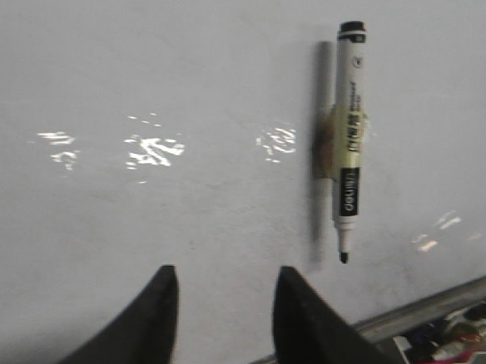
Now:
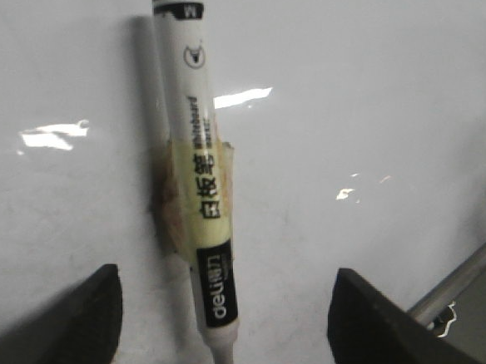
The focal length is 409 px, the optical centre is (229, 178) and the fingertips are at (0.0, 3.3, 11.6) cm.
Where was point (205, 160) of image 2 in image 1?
[354, 118]
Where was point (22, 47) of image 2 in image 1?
[269, 52]
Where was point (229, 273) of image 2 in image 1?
[357, 187]
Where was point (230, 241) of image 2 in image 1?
[360, 169]
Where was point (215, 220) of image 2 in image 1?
[355, 153]
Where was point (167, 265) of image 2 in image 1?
[315, 185]
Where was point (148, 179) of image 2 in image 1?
[313, 132]
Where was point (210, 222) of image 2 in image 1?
[351, 153]
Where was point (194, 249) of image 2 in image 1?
[339, 168]
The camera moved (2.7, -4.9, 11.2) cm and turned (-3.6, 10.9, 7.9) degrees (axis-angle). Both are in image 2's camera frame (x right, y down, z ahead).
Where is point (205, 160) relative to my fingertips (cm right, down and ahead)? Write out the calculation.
In image 1: (354, 118)
Lens distortion: small
With the camera's turn undone = (354, 118) rotated by (3.6, -10.9, -7.9) degrees = (263, 83)
Disparity in y = 83 - 160 = -77 px
Pixels from centre = 83 - 178 = -95 px
Depth = (focal length · move down - pixels from centre · move ahead) / disparity = (409 · (-4.9) - (-95) · 11.2) / (-77) = (-2004.1 - (-1064)) / (-77) = -940.1 / (-77) = 12.2 cm
Right of the camera = (x - centre x) · depth / focal length = (205 - 229) · 12.2 / 409 = -0.7 cm
Down from the camera = (y - centre y) · depth / focal length = (160 - 178) · 12.2 / 409 = -0.5 cm
Offset = (right, down, depth) - fingertips = (-0.7, -0.5, 12.2) - (0.0, 3.3, 11.6) = (-0.7, -3.8, 0.6) cm
Between the fingers? no
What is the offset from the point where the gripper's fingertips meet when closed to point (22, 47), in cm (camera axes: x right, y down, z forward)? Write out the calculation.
In image 1: (269, 52)
Lens distortion: small
With the camera's turn undone = (269, 52) rotated by (3.6, -10.9, -7.9) degrees = (171, 24)
Disparity in x = 171 - 22 = 149 px
Pixels from centre = 171 - 229 = -58 px
Depth = (focal length · move right - pixels from centre · move ahead) / disparity = (409 · 2.7 - (-58) · 11.2) / 149 = (1104.3 - (-649.6)) / 149 = 1753.9 / 149 = 11.8 cm
Right of the camera = (x - centre x) · depth / focal length = (22 - 229) · 11.8 / 409 = -6.0 cm
Down from the camera = (y - centre y) · depth / focal length = (47 - 178) · 11.8 / 409 = -3.8 cm
Offset = (right, down, depth) - fingertips = (-6.0, -3.8, 11.8) - (0.0, 3.3, 11.6) = (-6.0, -7.1, 0.2) cm
Between the fingers? no
